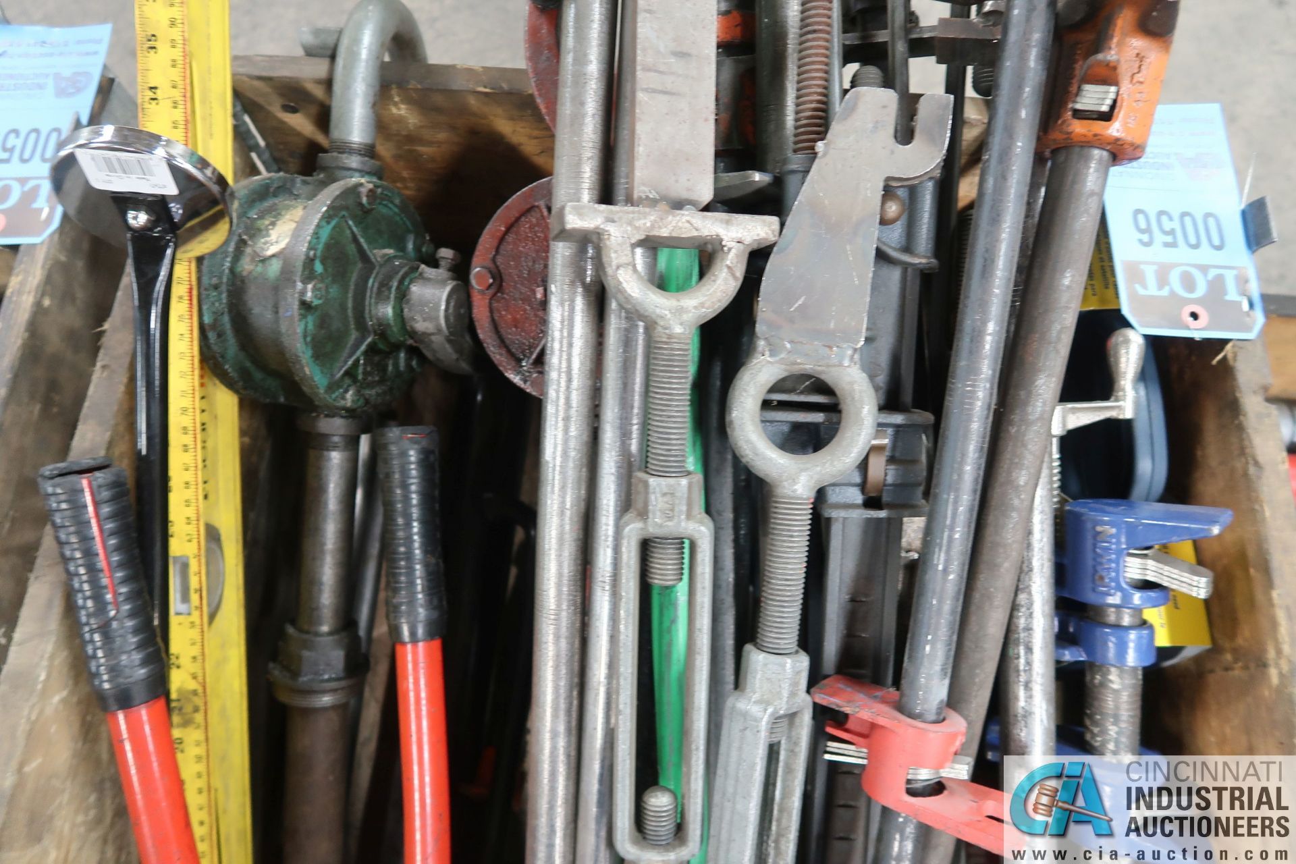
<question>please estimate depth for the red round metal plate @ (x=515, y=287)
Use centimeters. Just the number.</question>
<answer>53.6</answer>
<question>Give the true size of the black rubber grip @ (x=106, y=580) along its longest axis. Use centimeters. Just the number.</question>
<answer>12.3</answer>
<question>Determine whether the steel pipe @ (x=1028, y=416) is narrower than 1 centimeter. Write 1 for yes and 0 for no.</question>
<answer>0</answer>
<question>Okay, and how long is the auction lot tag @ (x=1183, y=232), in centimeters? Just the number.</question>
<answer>13.7</answer>
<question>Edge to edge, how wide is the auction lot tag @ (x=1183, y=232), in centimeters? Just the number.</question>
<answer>7.5</answer>
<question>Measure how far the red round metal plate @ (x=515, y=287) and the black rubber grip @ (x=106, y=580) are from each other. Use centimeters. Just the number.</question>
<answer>27.4</answer>
